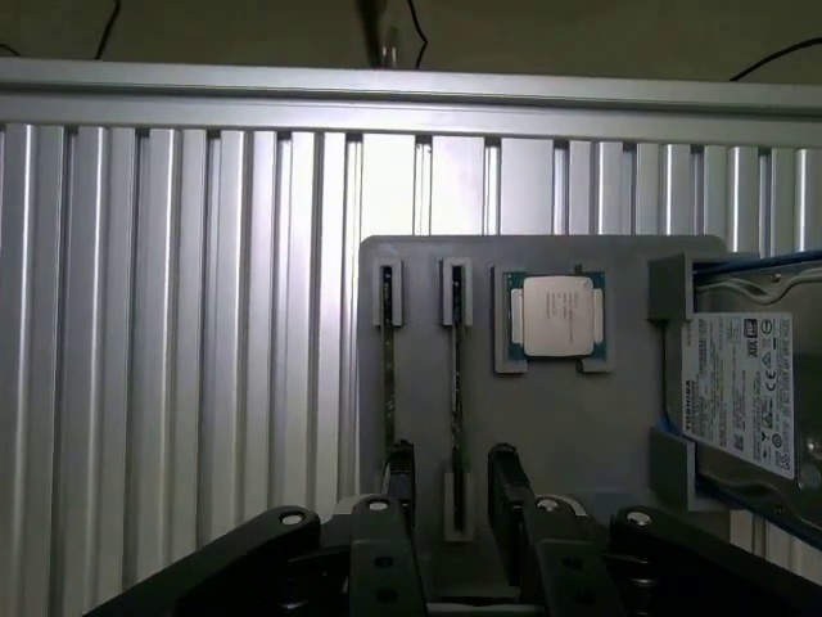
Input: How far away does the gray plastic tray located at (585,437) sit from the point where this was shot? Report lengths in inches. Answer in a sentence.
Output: That's 11.0 inches.
